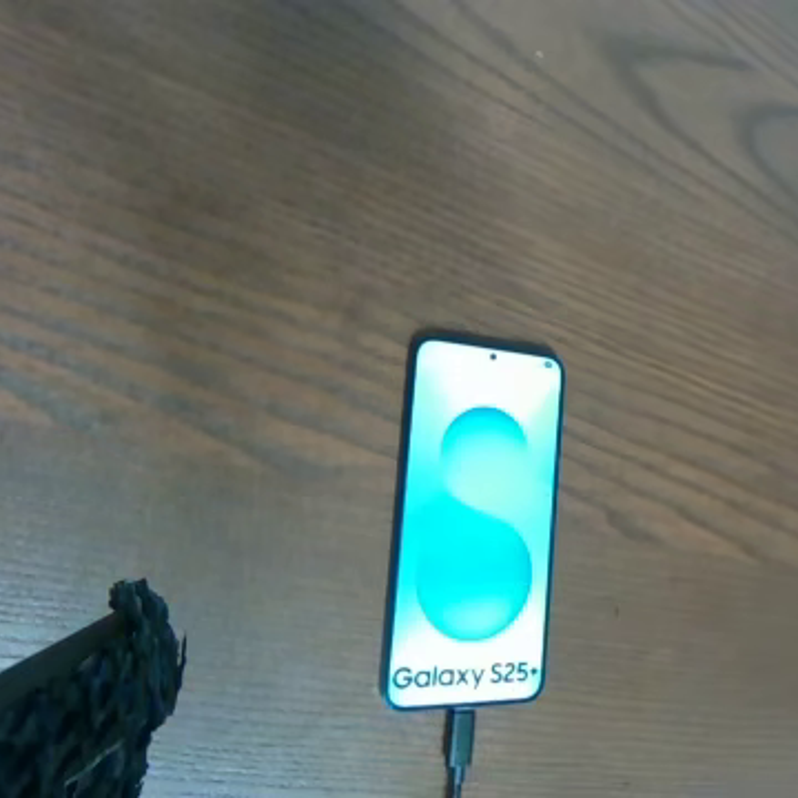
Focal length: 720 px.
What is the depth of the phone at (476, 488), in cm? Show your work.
Real size ≈ 16.0 cm
Edges: (460, 706), (488, 339)
Apparent size = √((488 − 460)² + (706 − 339)²) = 368 px
Depth = focal length × real size / apparent size = 720 × 16.0 / 368 = 31.3 cm
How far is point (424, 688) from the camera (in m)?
0.301
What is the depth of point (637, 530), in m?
0.365
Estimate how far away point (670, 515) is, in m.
0.375
